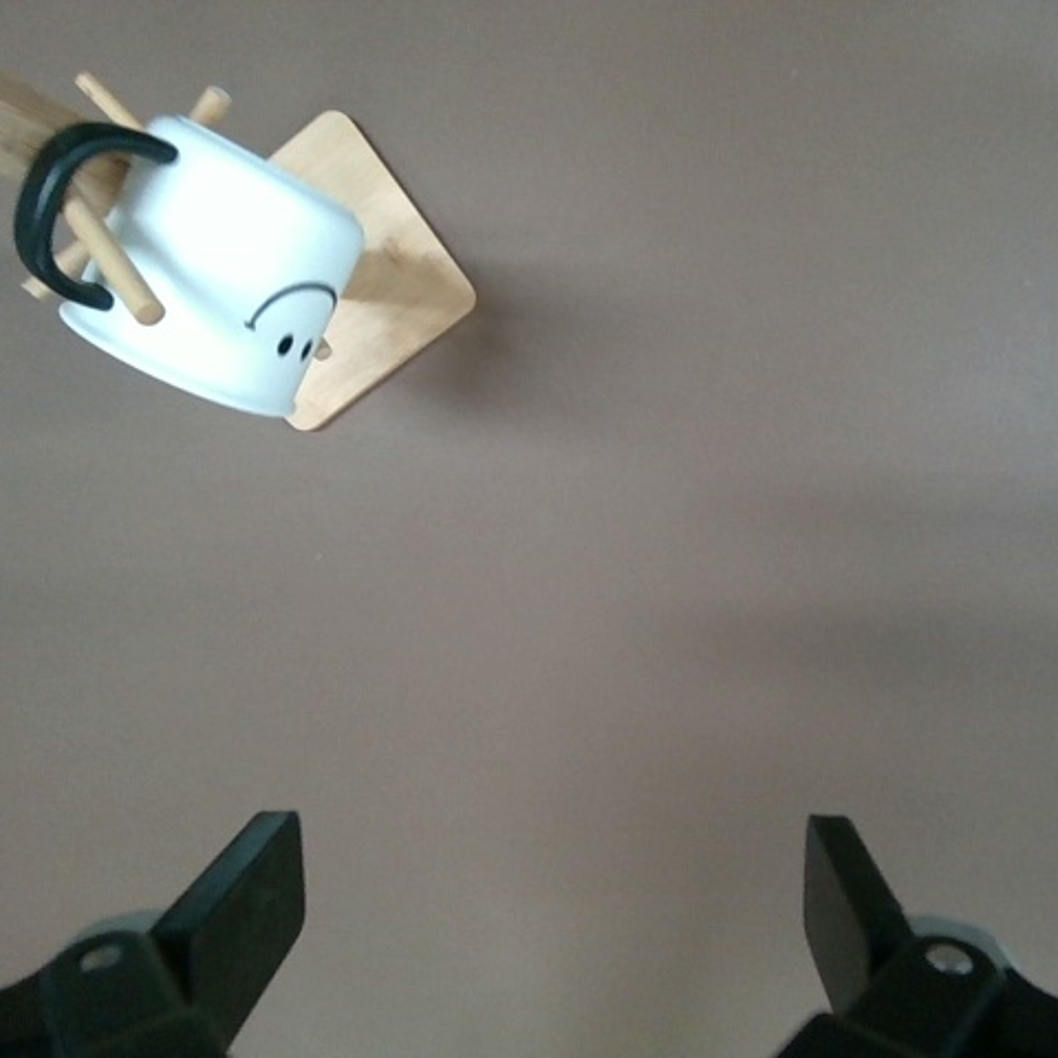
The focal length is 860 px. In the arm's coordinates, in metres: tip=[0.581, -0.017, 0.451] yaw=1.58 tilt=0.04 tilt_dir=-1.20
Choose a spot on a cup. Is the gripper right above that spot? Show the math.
Cup: at (245, 254)
Going straight down, the gripper lands at: (616, 561)
Offset right in the image ≈ -0.122 m
Offset up in the image ≈ 0.151 m
Image right, in the arm's axes = (cos(yaw), sin(yaw)) = (cos(1.58), sin(1.58)) = (-0.009, 1.000)
Image up, in the arm's axes = (-sin(yaw), cos(yaw)) = (-1.000, -0.009)
Move = offset right · image right + offset up · image up = -0.122 · (-0.009, 1.000) + 0.151 · (-1.000, -0.009) = (-0.150, -0.123) m
Target = tip + move = (0.581, -0.017) + (-0.150, -0.123) = (0.431, -0.140) m
Distance to move = √((-0.150)² + (-0.123)²) = 0.194 m
Lined up (within 0.02 m)? 0.194 ≥ 0.02, so no
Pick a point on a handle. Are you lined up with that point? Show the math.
Handle: at (80, 142)
Going straight down, the gripper lands at: (616, 561)
Offset right in the image ≈ -0.162 m
Offset up in the image ≈ 0.183 m
Image right, in the arm's axes = (cos(yaw), sin(yaw)) = (cos(1.58), sin(1.58)) = (-0.009, 1.000)
Image up, in the arm's axes = (-sin(yaw), cos(yaw)) = (-1.000, -0.009)
Move = offset right · image right + offset up · image up = -0.162 · (-0.009, 1.000) + 0.183 · (-1.000, -0.009) = (-0.182, -0.164) m
Target = tip + move = (0.581, -0.017) + (-0.182, -0.164) = (0.399, -0.181) m
Distance to move = √((-0.182)² + (-0.164)²) = 0.245 m
Lined up (within 0.02 m)? 0.245 ≥ 0.02, so no
